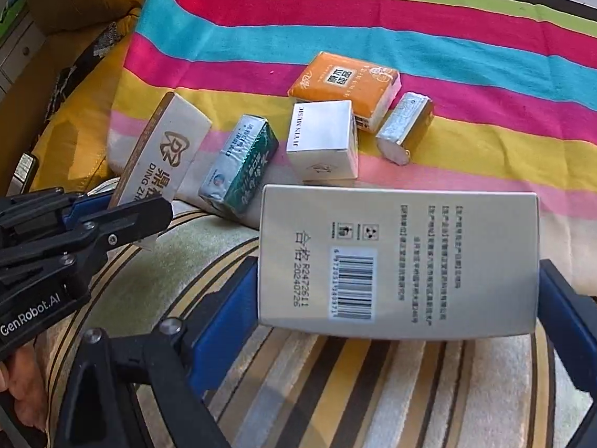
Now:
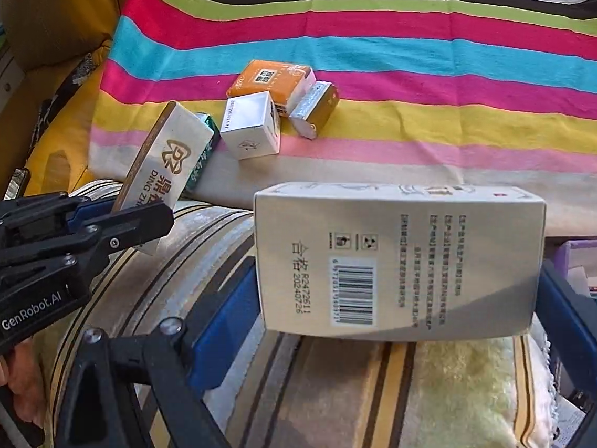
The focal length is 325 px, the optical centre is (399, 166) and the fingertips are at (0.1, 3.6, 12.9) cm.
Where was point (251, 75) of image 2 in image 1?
[321, 73]
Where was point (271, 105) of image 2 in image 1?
[353, 119]
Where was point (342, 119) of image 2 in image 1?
[436, 142]
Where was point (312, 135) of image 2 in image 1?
[403, 161]
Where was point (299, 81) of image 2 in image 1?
[385, 89]
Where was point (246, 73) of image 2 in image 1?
[314, 69]
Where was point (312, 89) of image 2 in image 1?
[404, 103]
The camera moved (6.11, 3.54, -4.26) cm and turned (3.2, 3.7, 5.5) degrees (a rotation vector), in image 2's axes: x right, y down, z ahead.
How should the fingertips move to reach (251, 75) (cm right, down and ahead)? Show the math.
In image 1: (321, 73)
Lens distortion: too large to triangulate
Estimated depth: about 28.2 cm
Right of the camera: about -14.3 cm
Down from the camera: about -8.8 cm
From the fingertips = (right, down, depth) - fingertips = (-14.3, -8.8, 28.2) - (0.1, 3.6, 12.9) = (-14.4, -12.4, 15.3) cm
Between the fingers? no
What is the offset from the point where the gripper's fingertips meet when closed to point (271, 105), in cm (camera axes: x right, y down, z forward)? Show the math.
In image 1: (353, 119)
Lens distortion: too large to triangulate
Estimated depth: about 25.6 cm
Right of the camera: about -10.8 cm
Down from the camera: about -5.2 cm
From the fingertips = (right, down, depth) - fingertips = (-10.8, -5.2, 25.6) - (0.1, 3.6, 12.9) = (-10.9, -8.8, 12.7) cm
Between the fingers? no
